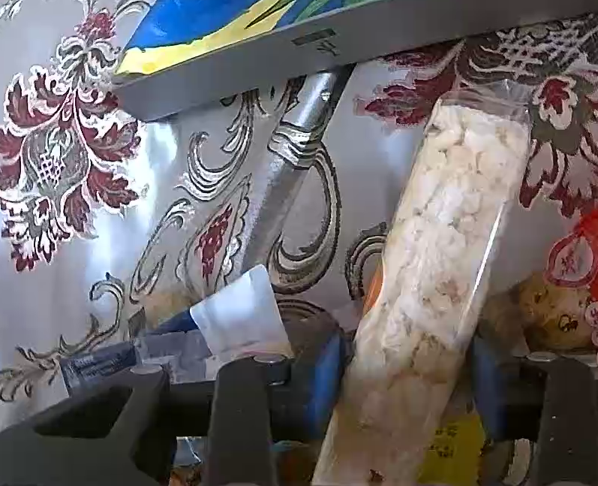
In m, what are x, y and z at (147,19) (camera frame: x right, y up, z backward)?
(-0.114, 0.155, -0.371)

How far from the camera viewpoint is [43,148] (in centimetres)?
39.1

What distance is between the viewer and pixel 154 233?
359 mm

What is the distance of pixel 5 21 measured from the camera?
429 mm

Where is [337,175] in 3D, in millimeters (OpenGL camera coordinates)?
(16, 29, -239)

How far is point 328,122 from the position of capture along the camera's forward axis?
0.257 metres

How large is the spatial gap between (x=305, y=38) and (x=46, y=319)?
0.247 meters

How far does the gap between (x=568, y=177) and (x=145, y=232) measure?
0.267m

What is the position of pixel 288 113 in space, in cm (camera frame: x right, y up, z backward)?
(-0.6, 6.5, -27.7)

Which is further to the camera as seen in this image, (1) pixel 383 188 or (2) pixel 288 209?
(2) pixel 288 209

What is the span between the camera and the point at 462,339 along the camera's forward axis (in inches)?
4.58

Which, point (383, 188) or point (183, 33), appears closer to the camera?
point (383, 188)

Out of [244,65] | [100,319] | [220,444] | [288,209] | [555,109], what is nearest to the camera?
[220,444]

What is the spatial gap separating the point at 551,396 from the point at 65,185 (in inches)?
14.22

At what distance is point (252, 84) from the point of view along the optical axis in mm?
296

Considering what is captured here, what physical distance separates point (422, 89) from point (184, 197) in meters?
0.179

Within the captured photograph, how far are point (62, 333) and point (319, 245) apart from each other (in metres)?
0.201

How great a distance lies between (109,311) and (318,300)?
0.167 m

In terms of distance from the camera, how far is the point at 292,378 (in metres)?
0.093

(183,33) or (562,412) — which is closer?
(562,412)

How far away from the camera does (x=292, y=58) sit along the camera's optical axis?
263 millimetres

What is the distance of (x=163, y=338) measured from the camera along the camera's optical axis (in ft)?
0.766

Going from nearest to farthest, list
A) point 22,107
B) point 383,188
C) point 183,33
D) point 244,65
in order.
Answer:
point 383,188
point 244,65
point 183,33
point 22,107
